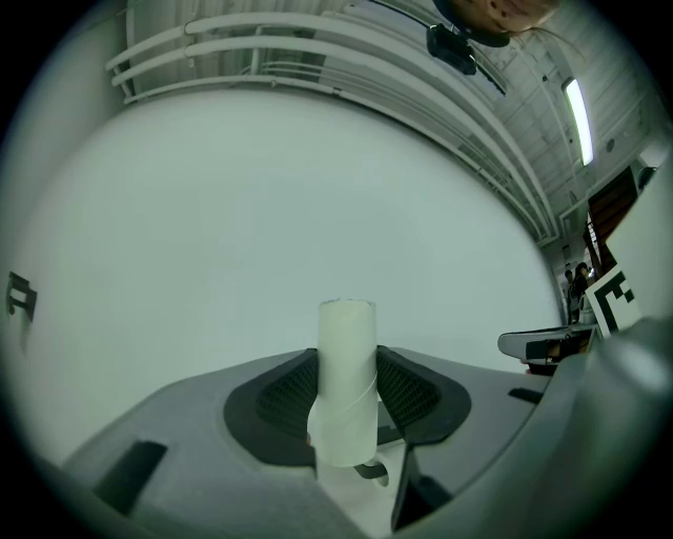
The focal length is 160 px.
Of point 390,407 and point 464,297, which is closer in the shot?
point 390,407

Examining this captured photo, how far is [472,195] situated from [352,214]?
88.7cm

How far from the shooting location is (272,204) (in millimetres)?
289

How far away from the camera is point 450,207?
1.661ft

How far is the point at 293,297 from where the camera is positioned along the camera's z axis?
0.784 feet

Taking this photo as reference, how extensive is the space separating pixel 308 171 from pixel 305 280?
28.4 cm

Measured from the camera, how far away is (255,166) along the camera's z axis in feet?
1.035

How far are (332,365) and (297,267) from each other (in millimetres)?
184

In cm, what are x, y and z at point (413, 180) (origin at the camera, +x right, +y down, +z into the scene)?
(26.9, -32.2, 49.8)

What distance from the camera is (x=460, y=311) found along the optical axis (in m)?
0.329

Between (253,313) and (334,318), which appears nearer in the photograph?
(334,318)

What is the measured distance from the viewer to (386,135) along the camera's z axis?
65.4 centimetres

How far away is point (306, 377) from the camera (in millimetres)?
91

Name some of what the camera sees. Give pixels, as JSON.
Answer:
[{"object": "holder", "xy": [546, 342]}]

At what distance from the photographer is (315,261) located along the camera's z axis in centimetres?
27.1

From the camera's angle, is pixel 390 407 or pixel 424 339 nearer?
pixel 390 407

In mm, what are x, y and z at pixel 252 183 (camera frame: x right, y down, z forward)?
(-186, -187, 295)

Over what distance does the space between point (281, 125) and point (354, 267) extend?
0.574 metres
